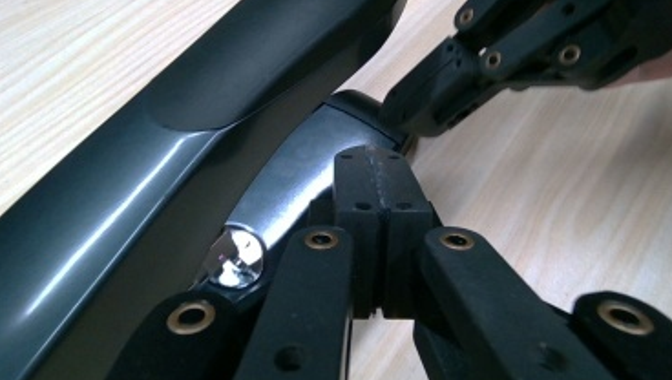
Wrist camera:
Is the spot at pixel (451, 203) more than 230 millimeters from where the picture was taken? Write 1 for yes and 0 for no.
0
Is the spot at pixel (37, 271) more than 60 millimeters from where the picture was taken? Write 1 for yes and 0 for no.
1
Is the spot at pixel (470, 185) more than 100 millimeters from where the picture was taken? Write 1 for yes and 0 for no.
1
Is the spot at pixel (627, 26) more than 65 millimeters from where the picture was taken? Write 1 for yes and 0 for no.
1
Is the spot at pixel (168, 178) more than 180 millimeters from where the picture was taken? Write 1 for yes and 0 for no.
0
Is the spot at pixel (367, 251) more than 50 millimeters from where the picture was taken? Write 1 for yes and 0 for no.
1
